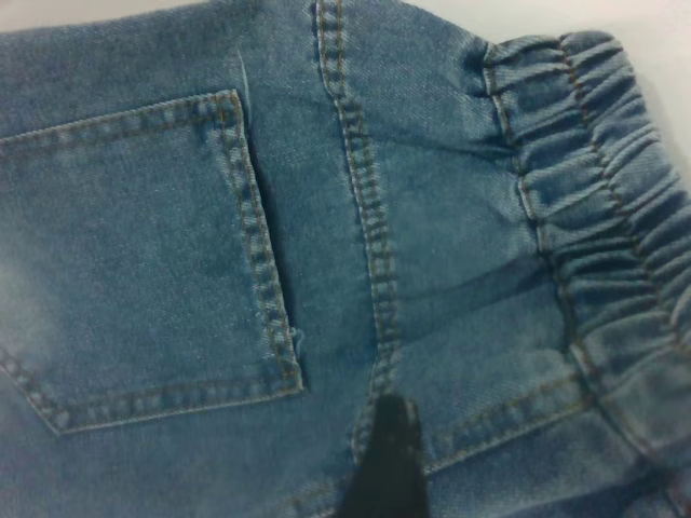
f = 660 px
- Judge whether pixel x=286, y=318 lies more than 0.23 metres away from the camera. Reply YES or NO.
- YES
